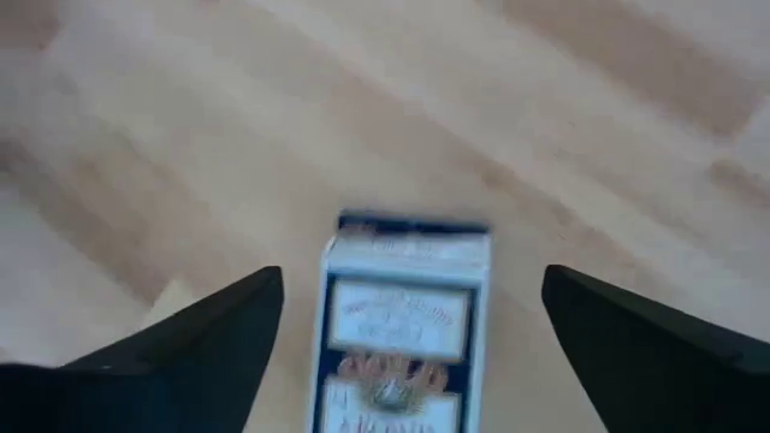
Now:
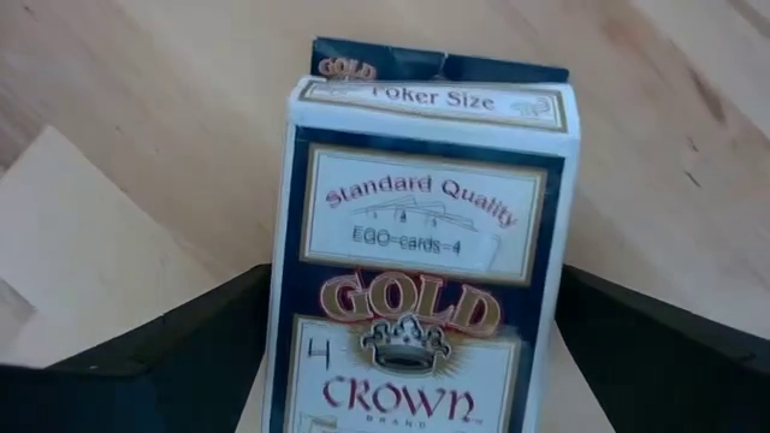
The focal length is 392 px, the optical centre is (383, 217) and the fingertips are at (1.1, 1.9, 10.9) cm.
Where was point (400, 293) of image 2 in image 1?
[387, 365]
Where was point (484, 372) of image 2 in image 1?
[439, 413]
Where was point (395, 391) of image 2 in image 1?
[385, 425]
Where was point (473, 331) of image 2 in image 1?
[430, 389]
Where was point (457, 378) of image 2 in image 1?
[423, 417]
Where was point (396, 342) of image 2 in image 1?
[385, 395]
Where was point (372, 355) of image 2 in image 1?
[371, 403]
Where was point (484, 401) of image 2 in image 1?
[440, 431]
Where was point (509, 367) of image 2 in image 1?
[455, 411]
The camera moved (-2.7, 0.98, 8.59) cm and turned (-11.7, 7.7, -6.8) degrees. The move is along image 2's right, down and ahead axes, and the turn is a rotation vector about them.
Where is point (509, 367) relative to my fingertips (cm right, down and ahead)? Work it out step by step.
In image 1: (455, 411)
Lens distortion: small
With the camera's turn undone = (455, 411) rotated by (11.7, -7.7, 6.8) degrees = (381, 321)
Shift in x = 381 - 509 = -128 px
Pixels from centre = 381 - 383 = -2 px
Depth = (focal length * move right - pixels from centre * move ahead) / shift = (392 * (-2.7) - (-2) * 8.59) / (-128) = (-1058.4 - (-17.18)) / (-128) = -1041.22 / (-128) = 8.1 cm
Right of the camera = (x - centre x) * depth / focal length = (509 - 383) * 8.1 / 392 = 2.6 cm
Down from the camera = (y - centre y) * depth / focal length = (367 - 217) * 8.1 / 392 = 3.1 cm
Offset = (right, down, depth) - fingertips = (2.6, 3.1, 8.1) - (1.1, 1.9, 10.9) = (1.5, 1.2, -2.8) cm
Between the fingers? maybe
